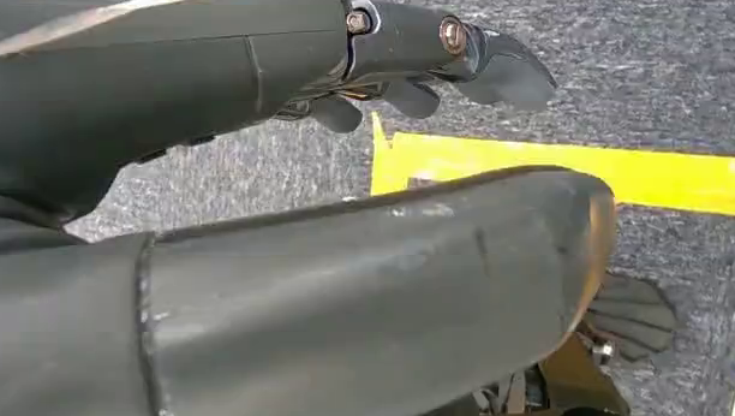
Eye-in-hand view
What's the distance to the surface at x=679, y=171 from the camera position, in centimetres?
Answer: Approximately 50.0 centimetres.
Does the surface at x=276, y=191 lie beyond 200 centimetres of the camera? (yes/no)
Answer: No.
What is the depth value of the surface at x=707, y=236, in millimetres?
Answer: Somewhere near 488 millimetres.
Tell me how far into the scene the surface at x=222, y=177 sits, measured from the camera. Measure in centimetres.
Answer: The surface at x=222, y=177 sits about 87.2 centimetres away.
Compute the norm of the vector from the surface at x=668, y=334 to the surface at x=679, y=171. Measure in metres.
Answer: 0.172 metres or so.
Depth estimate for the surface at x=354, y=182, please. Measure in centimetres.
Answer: Depth: 72.8 centimetres.
